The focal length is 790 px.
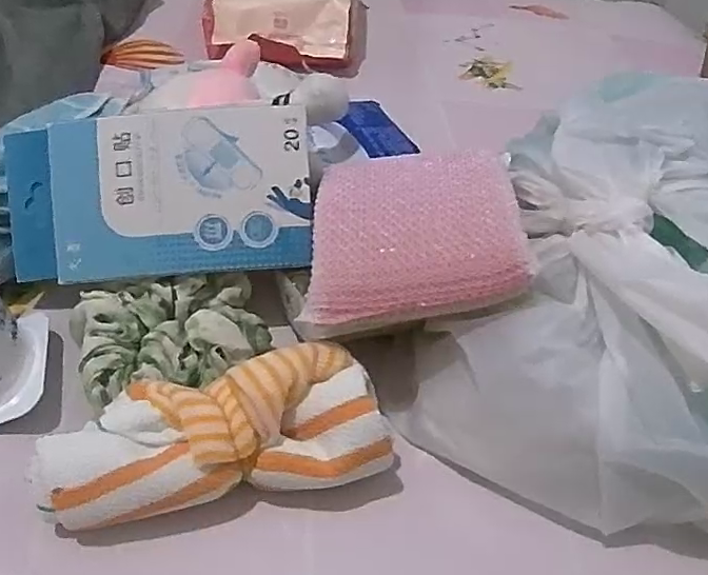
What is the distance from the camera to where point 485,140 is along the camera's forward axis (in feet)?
1.73

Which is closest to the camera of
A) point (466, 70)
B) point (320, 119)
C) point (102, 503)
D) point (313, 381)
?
point (102, 503)

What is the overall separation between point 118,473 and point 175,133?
5.83 inches

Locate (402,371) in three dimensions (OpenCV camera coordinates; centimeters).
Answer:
(2.0, 3.4, 32.1)

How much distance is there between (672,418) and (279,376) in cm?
13.9

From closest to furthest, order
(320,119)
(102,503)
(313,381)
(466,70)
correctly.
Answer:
(102,503), (313,381), (320,119), (466,70)

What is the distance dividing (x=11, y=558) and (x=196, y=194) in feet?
0.55

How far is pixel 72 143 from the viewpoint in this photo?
0.32m

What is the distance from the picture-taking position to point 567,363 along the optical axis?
0.27 m

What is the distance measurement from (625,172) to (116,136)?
0.21 metres

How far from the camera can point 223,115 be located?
0.33m

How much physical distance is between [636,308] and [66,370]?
0.23 metres

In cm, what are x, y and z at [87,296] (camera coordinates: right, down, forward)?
(-11.2, 0.2, 32.1)

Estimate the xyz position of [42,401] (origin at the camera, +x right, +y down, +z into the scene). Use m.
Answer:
(-0.131, 0.045, 0.311)

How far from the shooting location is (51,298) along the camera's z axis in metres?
0.36

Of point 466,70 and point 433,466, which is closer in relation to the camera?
point 433,466

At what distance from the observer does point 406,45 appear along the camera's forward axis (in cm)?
66.2

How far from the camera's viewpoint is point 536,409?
0.887ft

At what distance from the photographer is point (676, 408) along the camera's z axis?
0.25m

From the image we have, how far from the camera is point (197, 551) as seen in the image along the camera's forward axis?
0.27 m

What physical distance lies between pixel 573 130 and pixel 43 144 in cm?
22.8

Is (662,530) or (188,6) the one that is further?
(188,6)
